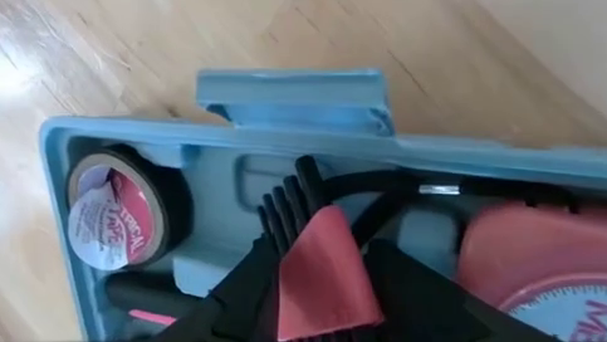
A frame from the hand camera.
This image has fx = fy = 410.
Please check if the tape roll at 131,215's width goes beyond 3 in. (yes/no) no
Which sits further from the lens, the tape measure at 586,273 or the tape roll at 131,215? the tape roll
